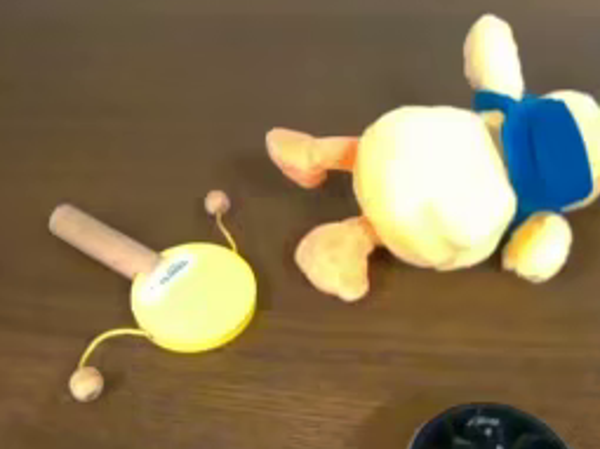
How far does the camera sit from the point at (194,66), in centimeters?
45.2

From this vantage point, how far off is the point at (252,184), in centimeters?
36.9

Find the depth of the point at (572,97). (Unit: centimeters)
31.9

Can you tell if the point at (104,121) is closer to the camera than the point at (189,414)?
No.

